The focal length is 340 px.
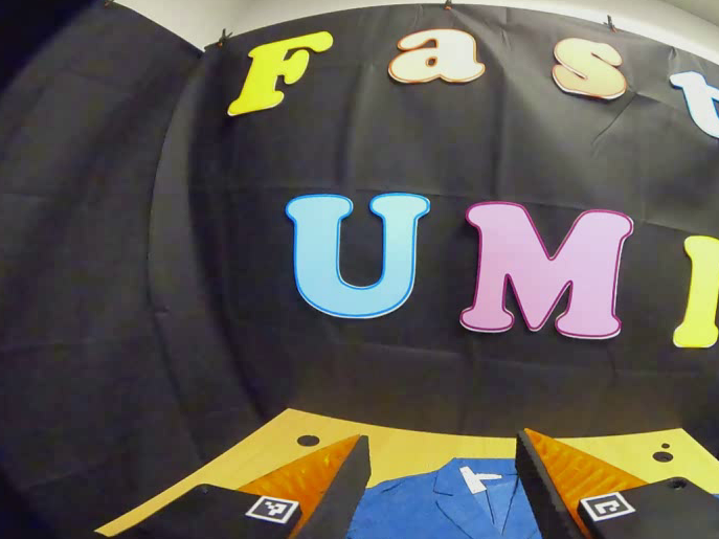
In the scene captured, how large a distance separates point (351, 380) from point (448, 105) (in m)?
0.798

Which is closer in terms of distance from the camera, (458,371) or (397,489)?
(397,489)

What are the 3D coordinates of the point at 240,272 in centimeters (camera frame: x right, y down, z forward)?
(-33.5, 0.5, 89.3)

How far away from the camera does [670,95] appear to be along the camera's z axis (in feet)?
1.509

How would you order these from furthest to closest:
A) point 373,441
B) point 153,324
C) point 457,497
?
point 153,324 → point 373,441 → point 457,497

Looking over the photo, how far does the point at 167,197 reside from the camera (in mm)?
876

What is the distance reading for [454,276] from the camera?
69.8 cm

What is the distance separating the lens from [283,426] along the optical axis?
777 millimetres

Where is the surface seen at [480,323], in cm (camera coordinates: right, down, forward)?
(26.0, 13.4, 67.9)

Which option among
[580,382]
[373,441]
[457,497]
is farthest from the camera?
[373,441]

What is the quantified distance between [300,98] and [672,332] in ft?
3.843

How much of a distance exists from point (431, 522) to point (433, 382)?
0.387 meters

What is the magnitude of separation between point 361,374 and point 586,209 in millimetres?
686

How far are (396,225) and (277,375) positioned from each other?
0.564 metres

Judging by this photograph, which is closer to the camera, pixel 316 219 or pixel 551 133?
pixel 551 133

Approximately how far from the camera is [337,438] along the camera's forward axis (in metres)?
0.724

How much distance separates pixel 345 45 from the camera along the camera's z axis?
771mm

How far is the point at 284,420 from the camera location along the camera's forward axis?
814 mm

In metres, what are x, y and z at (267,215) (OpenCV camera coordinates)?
(-0.248, -0.162, 0.854)

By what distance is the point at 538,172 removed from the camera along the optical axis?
0.617 metres

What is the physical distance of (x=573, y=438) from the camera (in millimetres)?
602

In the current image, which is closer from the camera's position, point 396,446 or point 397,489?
point 397,489

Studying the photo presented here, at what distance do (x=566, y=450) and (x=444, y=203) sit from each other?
658 mm
